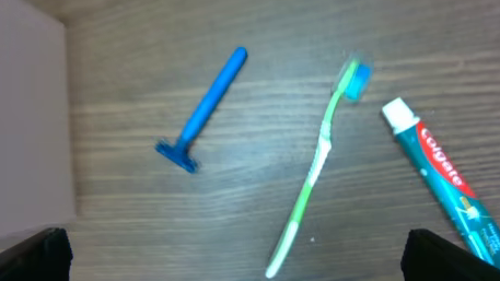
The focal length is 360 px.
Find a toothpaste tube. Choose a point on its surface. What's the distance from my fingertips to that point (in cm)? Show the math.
Where the fingertips would meet: pixel (230, 250), depth ≈ 9.5 cm
Toothpaste tube: pixel (488, 243), depth ≈ 24.8 cm
Ahead = object depth − fingertip depth = 24.8 − 9.5 = 15.3 cm
Right of the fingertips ≈ 18.2 cm
Down from the fingertips ≈ 5.2 cm
Straight-line distance = √(ahead² + right² + down²) = √(15.3² + 18.2² + 5.2²) = 24.3 cm
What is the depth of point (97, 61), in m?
0.335
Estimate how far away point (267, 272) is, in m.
0.285
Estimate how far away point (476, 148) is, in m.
0.270
